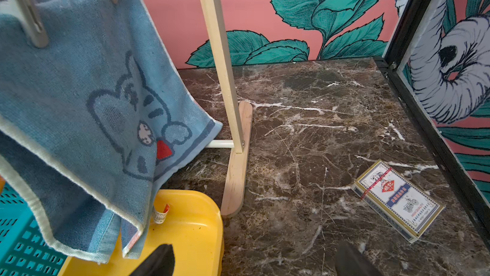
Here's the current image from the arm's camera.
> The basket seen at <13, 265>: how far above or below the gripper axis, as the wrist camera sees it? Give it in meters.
down 0.097
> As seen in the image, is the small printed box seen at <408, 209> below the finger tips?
no
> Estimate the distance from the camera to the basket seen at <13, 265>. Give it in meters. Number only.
0.190
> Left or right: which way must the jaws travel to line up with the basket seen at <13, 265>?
left
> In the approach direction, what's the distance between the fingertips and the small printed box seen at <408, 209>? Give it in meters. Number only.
0.127
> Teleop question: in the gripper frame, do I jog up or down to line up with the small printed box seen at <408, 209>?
down
